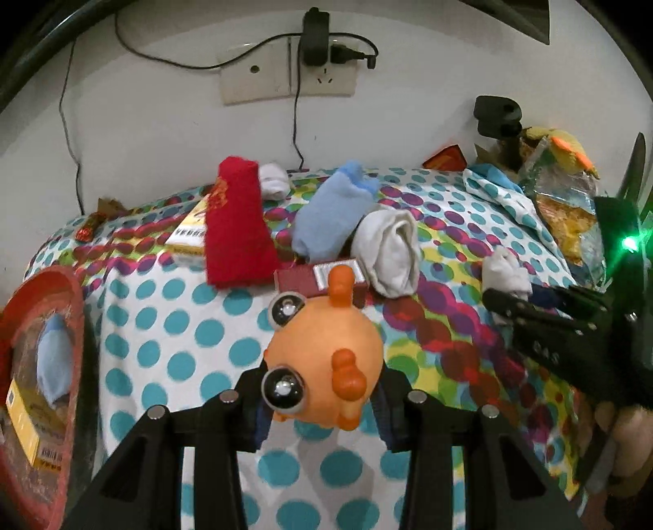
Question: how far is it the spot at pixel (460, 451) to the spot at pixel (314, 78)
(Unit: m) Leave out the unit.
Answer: 0.394

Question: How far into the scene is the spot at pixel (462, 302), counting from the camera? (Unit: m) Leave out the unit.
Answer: 0.194

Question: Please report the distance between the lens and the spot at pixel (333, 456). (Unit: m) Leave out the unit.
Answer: 0.121

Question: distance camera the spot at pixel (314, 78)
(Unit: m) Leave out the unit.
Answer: 0.237

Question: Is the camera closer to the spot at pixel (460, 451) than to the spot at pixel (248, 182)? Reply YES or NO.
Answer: YES.

